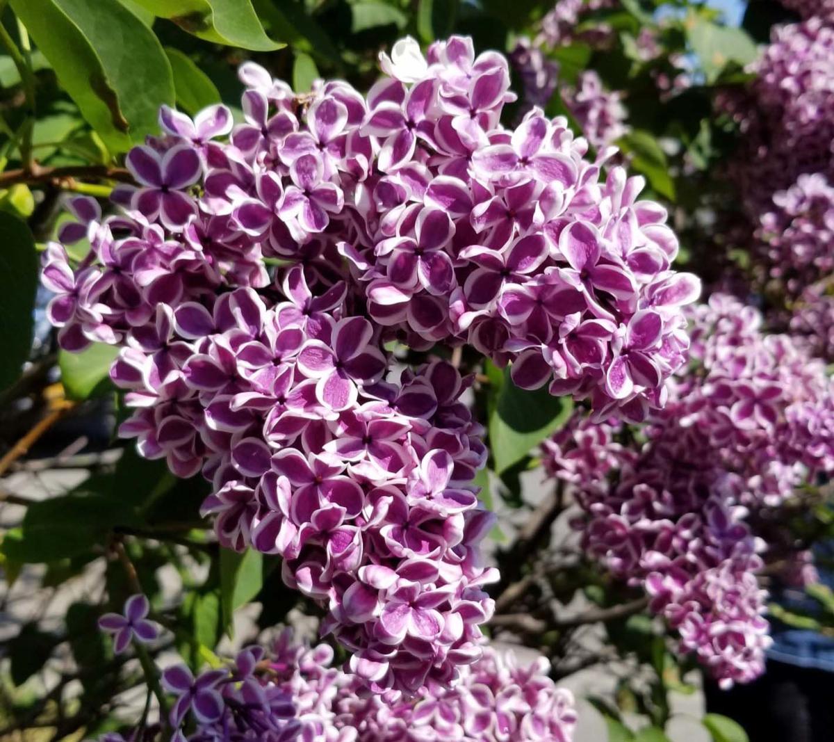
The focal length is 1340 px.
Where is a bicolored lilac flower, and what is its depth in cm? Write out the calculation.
Location: (165, 183)
Edges: (159, 152), (174, 230)
Size in pixels = sqrt((174 - 159)^2 + (230 - 152)^2) = 79 px
Actual size: about 1.8 cm
Distance from the camera = focal length * actual size / size in pixels = 1340 * 1.8 / 79 = 30.5 cm
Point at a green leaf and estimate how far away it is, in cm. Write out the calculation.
Location: (522, 421)
Edges: (493, 458), (548, 391)
Size in pixels = sqrt((548 - 493)^2 + (458 - 391)^2) = 87 px
Actual size: about 2.5 cm
Distance from the camera = focal length * actual size / size in pixels = 1340 * 2.5 / 87 = 38.5 cm
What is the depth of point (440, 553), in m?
0.284
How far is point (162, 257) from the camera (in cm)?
30.0
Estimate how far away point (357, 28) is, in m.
0.507
